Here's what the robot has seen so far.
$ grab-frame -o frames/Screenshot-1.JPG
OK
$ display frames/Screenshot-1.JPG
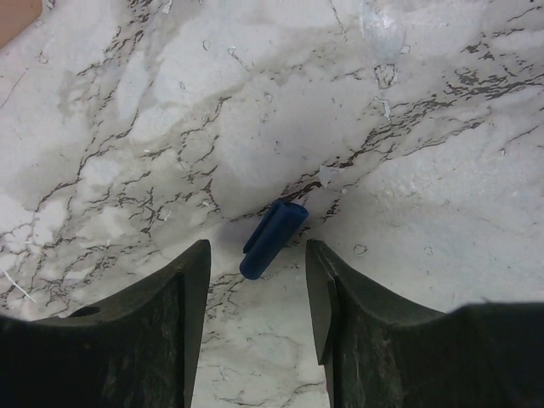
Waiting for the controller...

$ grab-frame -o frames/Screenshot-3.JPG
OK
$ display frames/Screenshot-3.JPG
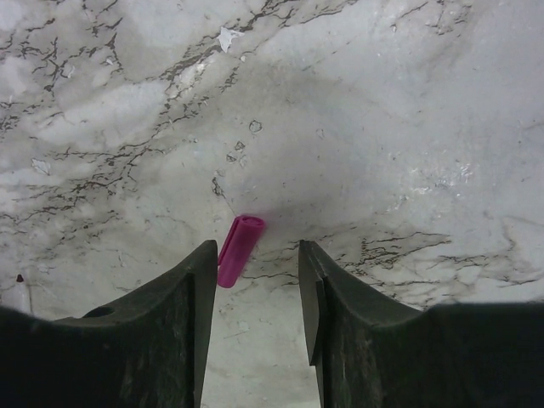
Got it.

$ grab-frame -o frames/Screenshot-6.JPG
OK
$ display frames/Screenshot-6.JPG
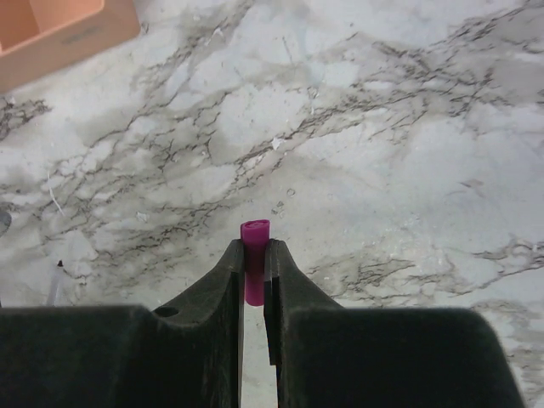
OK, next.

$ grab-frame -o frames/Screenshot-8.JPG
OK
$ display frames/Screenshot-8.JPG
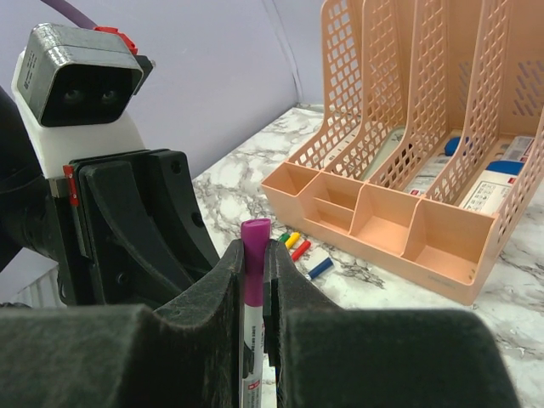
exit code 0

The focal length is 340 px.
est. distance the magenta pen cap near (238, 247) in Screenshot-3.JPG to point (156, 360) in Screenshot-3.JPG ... 0.100 m
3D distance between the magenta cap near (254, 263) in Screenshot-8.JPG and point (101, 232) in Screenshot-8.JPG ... 0.081 m
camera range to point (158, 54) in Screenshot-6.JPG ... 0.249 m
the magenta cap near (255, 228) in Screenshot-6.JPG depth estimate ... 0.139 m
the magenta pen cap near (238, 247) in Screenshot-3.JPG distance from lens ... 0.164 m
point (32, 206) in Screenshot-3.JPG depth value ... 0.188 m
